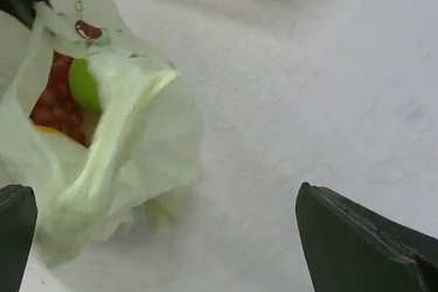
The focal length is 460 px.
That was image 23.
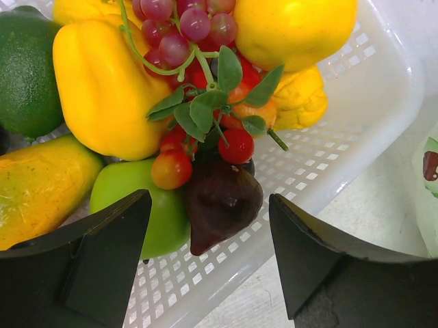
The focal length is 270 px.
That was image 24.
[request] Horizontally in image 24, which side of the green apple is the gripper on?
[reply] right
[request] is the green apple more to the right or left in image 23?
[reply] left
